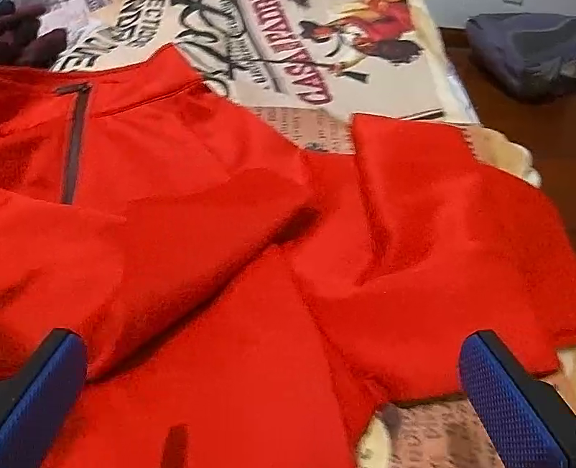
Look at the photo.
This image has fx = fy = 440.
(1) I need to know: is the red jacket at (154, 311) nearer the camera than the spot at (350, 200) is? True or false?
Solution: True
(2) Give the 3D distance separating the spot at (93, 311) and the red jacket at (154, 311). Use a full sentence.
Solution: Measured point to point, the spot at (93, 311) and the red jacket at (154, 311) are 6 cm apart.
(3) How far are the spot at (350, 200) and the spot at (271, 437) from each other? Use a full sentence.
Solution: The spot at (350, 200) and the spot at (271, 437) sit about 17 cm from each other.
